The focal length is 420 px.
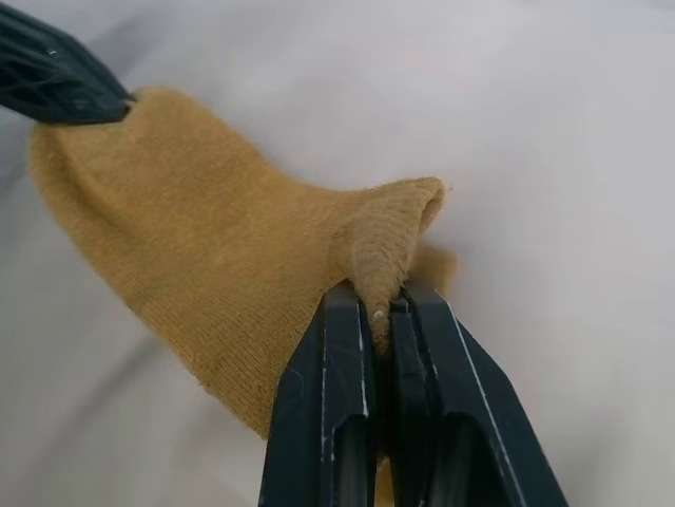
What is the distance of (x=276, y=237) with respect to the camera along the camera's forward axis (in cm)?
12.8

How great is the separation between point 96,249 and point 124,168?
3.0cm

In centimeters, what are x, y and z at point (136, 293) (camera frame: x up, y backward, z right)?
(-1.1, -12.4, -5.9)

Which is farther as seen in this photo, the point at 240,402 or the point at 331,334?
the point at 240,402

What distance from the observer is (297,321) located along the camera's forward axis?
103mm

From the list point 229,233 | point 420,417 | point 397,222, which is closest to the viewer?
point 420,417

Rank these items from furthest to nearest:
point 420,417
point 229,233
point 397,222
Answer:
point 229,233, point 397,222, point 420,417

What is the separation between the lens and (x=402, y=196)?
99 mm

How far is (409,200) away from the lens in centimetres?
9.6

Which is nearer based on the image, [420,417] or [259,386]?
[420,417]

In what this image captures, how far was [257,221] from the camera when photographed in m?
0.14

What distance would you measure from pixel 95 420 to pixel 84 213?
6.8 centimetres

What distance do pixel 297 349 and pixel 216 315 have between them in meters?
0.05

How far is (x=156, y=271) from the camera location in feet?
0.42

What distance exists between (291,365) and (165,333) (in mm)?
62

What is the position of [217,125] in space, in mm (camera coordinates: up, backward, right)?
(47, -150, -42)

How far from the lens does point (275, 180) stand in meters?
0.15

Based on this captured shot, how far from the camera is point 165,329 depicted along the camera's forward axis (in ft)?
0.37

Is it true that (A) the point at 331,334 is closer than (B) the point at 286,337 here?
Yes

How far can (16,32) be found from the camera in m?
0.14

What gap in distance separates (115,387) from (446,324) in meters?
0.12

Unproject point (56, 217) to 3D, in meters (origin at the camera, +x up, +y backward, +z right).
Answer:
(0.013, -0.143, -0.096)

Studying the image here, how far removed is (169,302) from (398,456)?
0.08 meters
